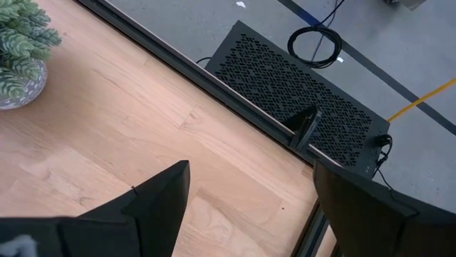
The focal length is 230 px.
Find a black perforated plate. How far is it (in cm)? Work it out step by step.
Position in the image: (269, 78)
Edges: (221, 44), (378, 153)
Size in the image = √((378 − 221)² + (153 − 44)²) = 191 px
Physical size ≈ 59.0 cm
Distance = focal length × physical size ÷ size in the image = 230 × 59.0 ÷ 191 = 71.0 cm
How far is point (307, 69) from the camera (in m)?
0.737
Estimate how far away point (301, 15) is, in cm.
147.5
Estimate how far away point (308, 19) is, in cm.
147.9
